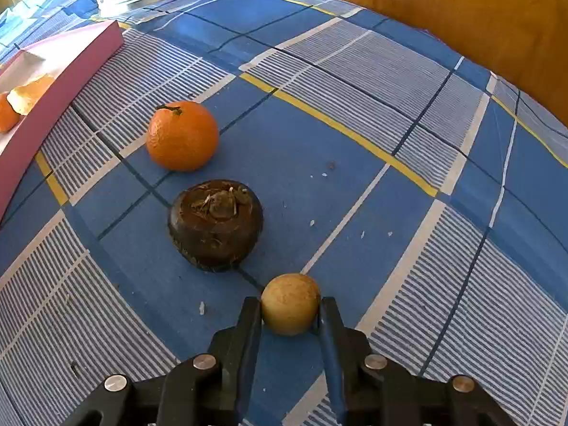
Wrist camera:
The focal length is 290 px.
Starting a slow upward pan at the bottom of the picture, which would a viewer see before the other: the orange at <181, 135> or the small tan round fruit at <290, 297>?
the small tan round fruit
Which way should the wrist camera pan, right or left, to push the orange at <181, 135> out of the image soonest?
right
